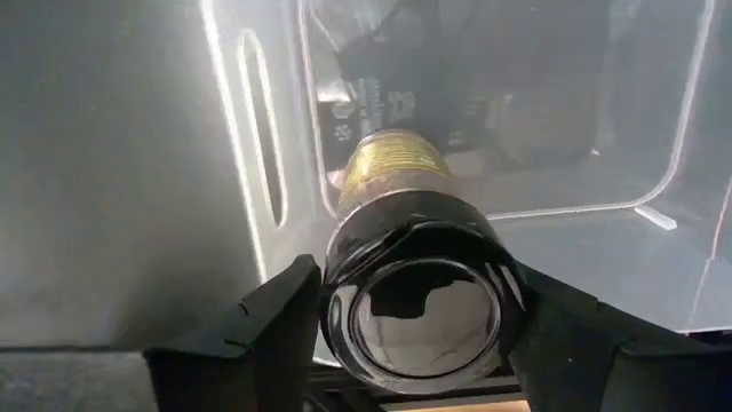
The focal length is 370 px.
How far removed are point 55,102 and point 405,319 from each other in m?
0.182

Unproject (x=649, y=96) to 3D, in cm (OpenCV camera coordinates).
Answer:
(13.0, -5.2, 17.0)

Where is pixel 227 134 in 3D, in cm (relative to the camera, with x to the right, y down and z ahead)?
(-6.6, -3.5, 17.0)

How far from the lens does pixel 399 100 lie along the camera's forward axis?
166 millimetres

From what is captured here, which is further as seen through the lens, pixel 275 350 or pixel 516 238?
pixel 516 238

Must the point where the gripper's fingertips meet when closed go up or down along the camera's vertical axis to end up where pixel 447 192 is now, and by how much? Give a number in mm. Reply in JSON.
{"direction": "up", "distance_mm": 23}

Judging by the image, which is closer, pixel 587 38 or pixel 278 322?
pixel 278 322

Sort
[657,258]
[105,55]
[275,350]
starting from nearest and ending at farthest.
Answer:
[275,350] < [105,55] < [657,258]

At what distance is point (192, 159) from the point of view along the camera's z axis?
17.3 cm

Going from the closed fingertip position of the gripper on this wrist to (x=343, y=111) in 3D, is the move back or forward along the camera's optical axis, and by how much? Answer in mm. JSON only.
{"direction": "forward", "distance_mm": 58}

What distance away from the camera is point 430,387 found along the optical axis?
86mm

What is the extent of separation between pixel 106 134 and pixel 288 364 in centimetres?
15.3

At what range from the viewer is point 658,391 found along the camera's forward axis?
0.163 feet

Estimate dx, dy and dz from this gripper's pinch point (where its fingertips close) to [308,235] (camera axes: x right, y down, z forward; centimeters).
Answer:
(-4.2, -0.6, 8.1)

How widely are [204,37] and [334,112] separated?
0.205ft

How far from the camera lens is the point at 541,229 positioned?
0.191 metres

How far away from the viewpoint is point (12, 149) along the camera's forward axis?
0.167m

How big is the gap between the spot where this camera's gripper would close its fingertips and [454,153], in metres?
0.086

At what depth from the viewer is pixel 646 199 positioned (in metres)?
0.188

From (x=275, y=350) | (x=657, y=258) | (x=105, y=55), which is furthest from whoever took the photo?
(x=657, y=258)

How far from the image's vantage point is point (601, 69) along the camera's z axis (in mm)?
164

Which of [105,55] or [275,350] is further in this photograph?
[105,55]

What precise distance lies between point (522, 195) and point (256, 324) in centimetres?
15.6

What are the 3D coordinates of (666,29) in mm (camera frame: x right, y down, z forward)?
(129, -78, 159)

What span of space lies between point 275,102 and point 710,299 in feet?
0.804

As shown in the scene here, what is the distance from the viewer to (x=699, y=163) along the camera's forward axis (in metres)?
0.179

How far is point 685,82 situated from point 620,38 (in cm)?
4.0
